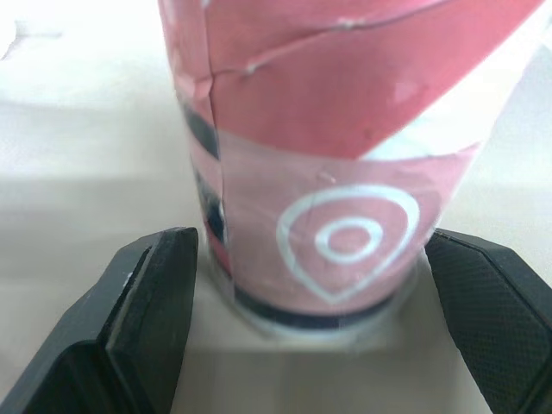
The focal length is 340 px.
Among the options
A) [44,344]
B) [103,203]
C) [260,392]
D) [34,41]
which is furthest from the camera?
[34,41]

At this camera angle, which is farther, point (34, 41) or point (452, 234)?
point (34, 41)

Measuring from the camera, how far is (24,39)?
177 mm

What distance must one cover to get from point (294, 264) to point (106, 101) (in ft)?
0.43

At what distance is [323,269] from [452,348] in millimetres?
48

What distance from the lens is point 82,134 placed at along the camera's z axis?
133 mm

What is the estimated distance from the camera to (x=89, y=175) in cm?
11.8

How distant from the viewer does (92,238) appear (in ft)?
0.34

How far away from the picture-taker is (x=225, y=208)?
0.07 metres

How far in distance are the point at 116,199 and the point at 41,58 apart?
0.11 m

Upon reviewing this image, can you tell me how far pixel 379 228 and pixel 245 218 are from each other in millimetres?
26

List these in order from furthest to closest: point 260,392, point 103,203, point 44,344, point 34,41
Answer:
point 34,41, point 103,203, point 260,392, point 44,344

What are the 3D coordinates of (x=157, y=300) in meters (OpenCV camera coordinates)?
(-0.024, 0.018, 0.067)

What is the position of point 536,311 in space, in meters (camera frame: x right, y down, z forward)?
(0.046, 0.019, 0.059)

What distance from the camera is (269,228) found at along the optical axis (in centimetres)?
6.4

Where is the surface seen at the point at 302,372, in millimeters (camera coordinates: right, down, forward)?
(6, 39, 79)

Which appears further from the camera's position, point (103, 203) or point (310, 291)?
point (103, 203)

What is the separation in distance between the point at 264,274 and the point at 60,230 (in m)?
0.07

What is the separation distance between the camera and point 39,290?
9.1 centimetres

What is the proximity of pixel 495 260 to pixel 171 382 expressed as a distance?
7.3cm

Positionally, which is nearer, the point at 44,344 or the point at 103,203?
the point at 44,344

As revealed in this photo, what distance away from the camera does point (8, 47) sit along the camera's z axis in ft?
0.56

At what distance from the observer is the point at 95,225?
4.17 inches
